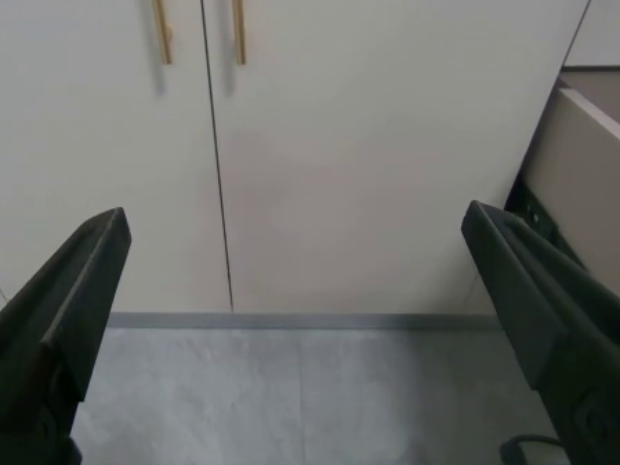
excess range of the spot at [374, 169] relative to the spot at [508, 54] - 8.5 centimetres
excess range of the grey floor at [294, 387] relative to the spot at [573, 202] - 24.0 centimetres
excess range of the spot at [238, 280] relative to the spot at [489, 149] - 12.4 centimetres
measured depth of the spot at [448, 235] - 67.3 centimetres
